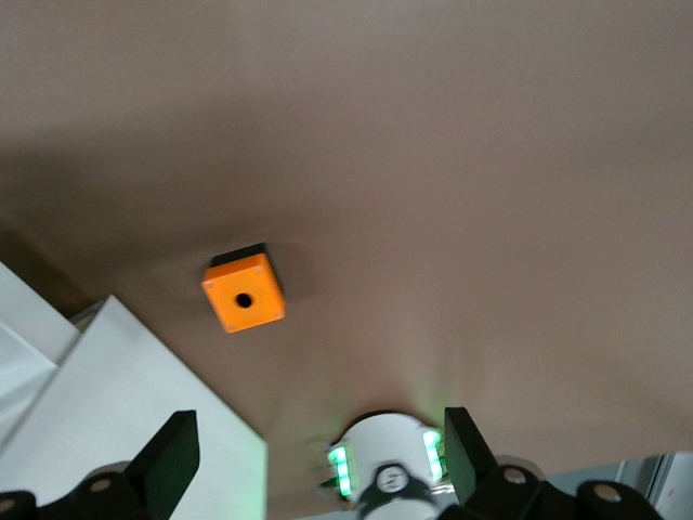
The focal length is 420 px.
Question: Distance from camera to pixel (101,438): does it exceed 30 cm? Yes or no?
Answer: yes

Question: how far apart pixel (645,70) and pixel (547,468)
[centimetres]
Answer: 71.7 cm

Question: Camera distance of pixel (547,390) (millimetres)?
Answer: 714 mm

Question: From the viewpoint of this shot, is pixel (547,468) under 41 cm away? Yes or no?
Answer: no

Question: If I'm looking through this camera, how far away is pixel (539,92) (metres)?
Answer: 0.477 m

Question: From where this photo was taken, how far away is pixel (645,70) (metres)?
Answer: 0.477 m

